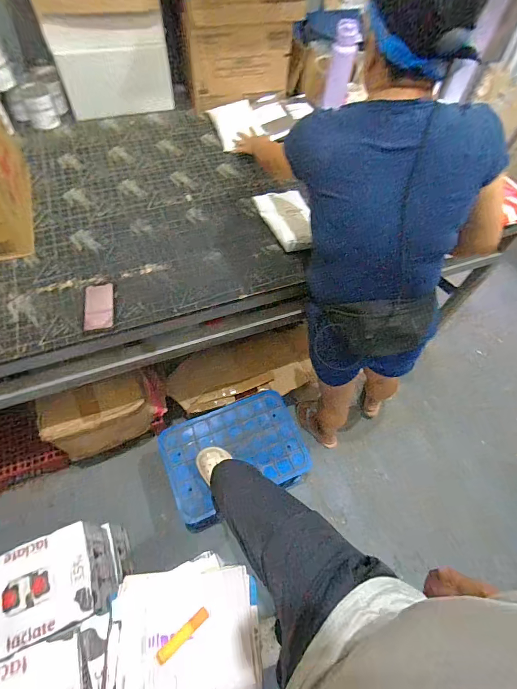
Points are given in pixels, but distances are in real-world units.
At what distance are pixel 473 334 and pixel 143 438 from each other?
1625 millimetres

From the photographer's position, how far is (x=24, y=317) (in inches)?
32.49

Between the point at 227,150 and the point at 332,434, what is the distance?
1.217 metres

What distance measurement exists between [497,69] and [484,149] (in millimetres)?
1859

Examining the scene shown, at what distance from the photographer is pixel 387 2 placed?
0.605 meters

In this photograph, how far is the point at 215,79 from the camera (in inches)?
49.92

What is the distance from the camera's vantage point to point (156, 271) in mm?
934

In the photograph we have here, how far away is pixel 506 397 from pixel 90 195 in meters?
2.194

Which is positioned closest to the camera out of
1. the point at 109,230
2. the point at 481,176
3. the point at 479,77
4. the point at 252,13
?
the point at 481,176

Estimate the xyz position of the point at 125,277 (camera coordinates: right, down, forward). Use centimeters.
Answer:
(-35.5, -17.8, 90.9)

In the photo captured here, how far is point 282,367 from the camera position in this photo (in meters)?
1.460

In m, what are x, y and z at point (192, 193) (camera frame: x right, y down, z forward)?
(-0.213, -0.487, 1.097)

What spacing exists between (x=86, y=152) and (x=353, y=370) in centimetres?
117.0

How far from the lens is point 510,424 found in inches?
68.83

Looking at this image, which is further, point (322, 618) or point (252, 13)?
point (252, 13)

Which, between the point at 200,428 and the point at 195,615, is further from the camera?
the point at 200,428

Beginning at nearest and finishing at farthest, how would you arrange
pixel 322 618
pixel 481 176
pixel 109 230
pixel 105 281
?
pixel 322 618
pixel 481 176
pixel 105 281
pixel 109 230

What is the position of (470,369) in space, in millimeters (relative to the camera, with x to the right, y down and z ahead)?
(1084, 130, 1748)

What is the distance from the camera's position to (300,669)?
1.554 ft

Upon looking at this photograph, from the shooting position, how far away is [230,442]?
4.211 ft

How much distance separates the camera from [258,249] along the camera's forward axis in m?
0.982

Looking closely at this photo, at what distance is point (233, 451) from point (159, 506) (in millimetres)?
426

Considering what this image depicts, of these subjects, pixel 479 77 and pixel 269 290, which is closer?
pixel 269 290
